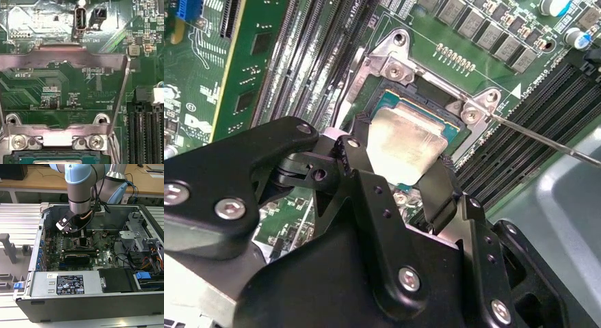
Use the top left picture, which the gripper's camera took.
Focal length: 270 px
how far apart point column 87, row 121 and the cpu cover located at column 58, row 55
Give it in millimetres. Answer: 45
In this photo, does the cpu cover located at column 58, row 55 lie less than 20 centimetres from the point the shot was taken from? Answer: Yes.
